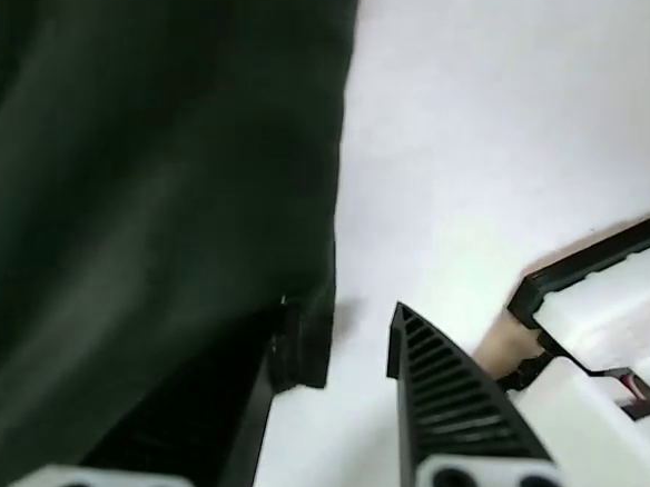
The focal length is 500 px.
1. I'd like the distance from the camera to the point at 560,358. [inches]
6 in.
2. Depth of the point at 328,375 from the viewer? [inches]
6 in.
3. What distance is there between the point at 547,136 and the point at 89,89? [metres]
0.10 m.
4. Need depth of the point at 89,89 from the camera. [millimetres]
83 mm.
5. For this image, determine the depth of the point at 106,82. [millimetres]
83 mm.
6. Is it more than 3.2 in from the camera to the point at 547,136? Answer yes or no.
Yes.
